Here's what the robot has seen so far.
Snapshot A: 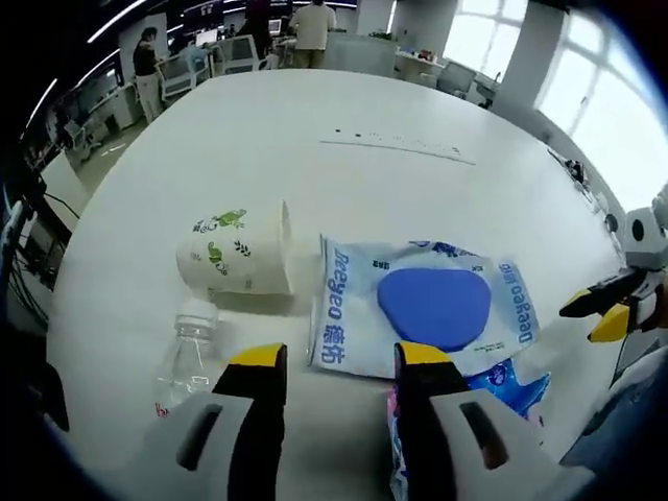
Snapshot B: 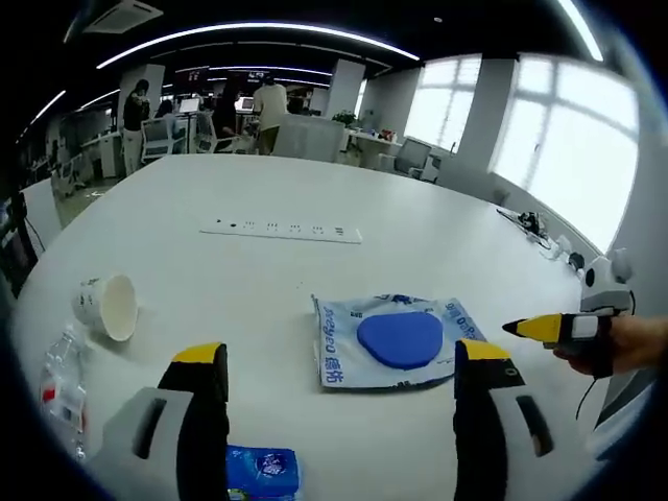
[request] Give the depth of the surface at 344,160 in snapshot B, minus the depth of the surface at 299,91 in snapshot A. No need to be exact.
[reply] 379 centimetres
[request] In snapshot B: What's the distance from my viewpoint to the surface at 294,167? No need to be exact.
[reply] 73 centimetres
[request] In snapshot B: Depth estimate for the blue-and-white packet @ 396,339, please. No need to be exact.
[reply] 22 centimetres
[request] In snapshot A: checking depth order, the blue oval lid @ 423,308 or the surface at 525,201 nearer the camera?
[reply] the blue oval lid @ 423,308
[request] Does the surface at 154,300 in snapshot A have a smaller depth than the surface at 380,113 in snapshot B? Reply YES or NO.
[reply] YES
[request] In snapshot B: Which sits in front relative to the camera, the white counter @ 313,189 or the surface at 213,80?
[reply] the white counter @ 313,189
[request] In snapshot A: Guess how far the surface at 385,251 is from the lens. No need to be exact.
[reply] 19 centimetres
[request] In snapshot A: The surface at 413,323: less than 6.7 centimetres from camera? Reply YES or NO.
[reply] NO
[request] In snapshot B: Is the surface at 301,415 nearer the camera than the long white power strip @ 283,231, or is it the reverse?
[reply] the surface at 301,415
